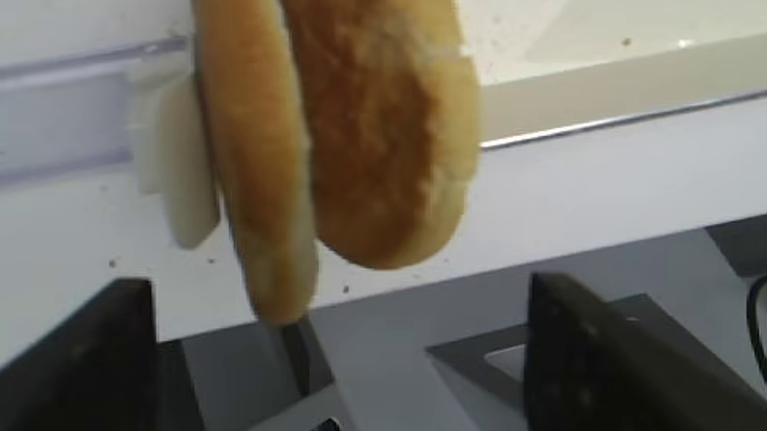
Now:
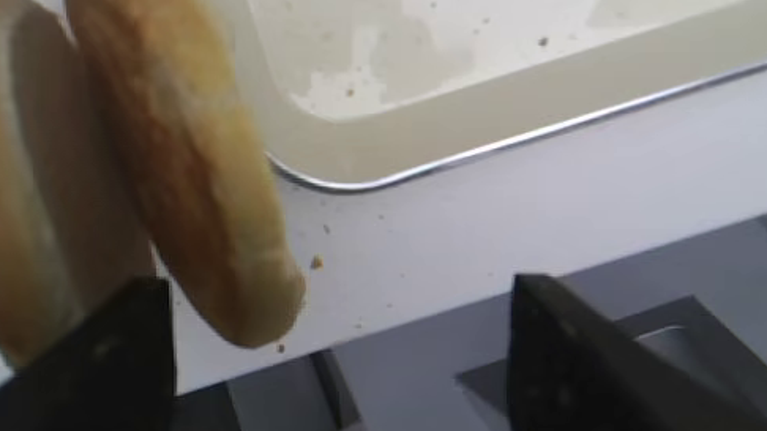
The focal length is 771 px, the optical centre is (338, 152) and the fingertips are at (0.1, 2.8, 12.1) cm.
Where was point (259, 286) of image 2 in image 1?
[439, 209]
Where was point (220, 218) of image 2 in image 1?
[424, 148]
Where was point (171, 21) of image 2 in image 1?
out of view
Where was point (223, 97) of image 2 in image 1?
[454, 47]
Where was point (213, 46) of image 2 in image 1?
[448, 5]
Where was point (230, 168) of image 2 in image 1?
[451, 106]
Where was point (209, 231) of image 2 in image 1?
[391, 162]
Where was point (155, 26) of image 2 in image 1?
out of view
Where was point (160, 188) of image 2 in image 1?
[329, 125]
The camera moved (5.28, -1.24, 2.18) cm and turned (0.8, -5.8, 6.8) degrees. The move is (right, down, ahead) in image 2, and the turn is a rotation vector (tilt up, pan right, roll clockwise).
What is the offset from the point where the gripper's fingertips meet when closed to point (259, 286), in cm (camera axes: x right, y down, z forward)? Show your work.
In image 1: (439, 209)
Lens distortion: small
Without the rotation = (439, 209) rotated by (-0.8, 5.8, -6.8) degrees = (527, 204)
Shift in x = 527 − 259 = 268 px
Pixels from centre = 527 − 338 = 189 px
Depth = (focal length × move right − pixels from centre × move ahead) ÷ shift = (771 × 5.28 − 189 × 2.18) ÷ 268 = (4070.88 − 412.02) ÷ 268 = 3658.86 ÷ 268 = 13.7 cm
Right of the camera = (x − centre x) × depth ÷ focal length = (259 − 338) × 13.7 ÷ 771 = -1.4 cm
Down from the camera = (y − centre y) × depth ÷ focal length = (286 − 152) × 13.7 ÷ 771 = 2.4 cm
From the fingertips = (right, down, depth) − fingertips = (-1.4, 2.4, 13.7) − (0.1, 2.8, 12.1) = (-1.5, -0.4, 1.6) cm
Between the fingers? no
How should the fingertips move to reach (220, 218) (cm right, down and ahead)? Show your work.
In image 1: (424, 148)
Lens distortion: small
Without the rotation = (424, 148) rotated by (-0.8, 5.8, -6.8) degrees = (504, 144)
Shift in x = 504 − 220 = 284 px
Pixels from centre = 504 − 338 = 166 px
Depth = (focal length × move right − pixels from centre × move ahead) ÷ shift = (771 × 5.28 − 166 × 2.18) ÷ 284 = (4070.88 − 361.88) ÷ 284 = 3709 ÷ 284 = 13.1 cm
Right of the camera = (x − centre x) × depth ÷ focal length = (220 − 338) × 13.1 ÷ 771 = -2.0 cm
Down from the camera = (y − centre y) × depth ÷ focal length = (218 − 152) × 13.1 ÷ 771 = 1.1 cm
From the fingertips = (right, down, depth) − fingertips = (-2.0, 1.1, 13.1) − (0.1, 2.8, 12.1) = (-2.1, -1.7, 1.0) cm
Between the fingers? no
